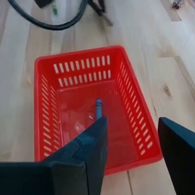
Please report the left/right offset of the grey crayon @ (99, 106) from the gripper. Reply in plain English. Just about 39 mm to the left.
Along the gripper's forward direction, how far do the fingertips have left to the grey crayon @ (99, 106)? Reply in plain English. 119 mm along the approach axis.
